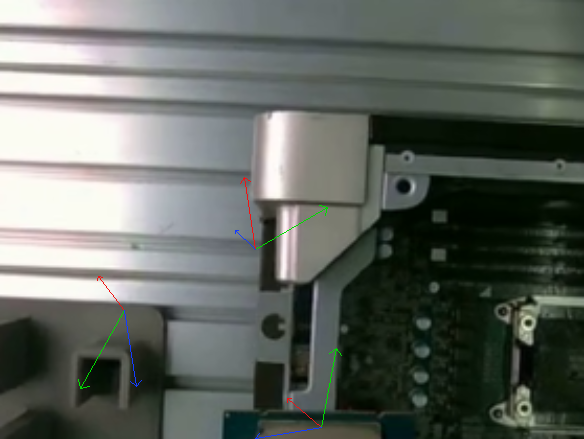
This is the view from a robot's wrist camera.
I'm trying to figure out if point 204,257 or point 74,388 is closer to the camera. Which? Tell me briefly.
I'd say point 74,388.
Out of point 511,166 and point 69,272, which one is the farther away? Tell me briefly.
I'd go with point 69,272.
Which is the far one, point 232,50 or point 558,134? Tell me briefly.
Looks like point 232,50.
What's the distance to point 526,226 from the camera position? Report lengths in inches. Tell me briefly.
Estimated at 14.4 in.
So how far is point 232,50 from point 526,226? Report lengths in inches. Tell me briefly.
They're about 7.6 in apart.
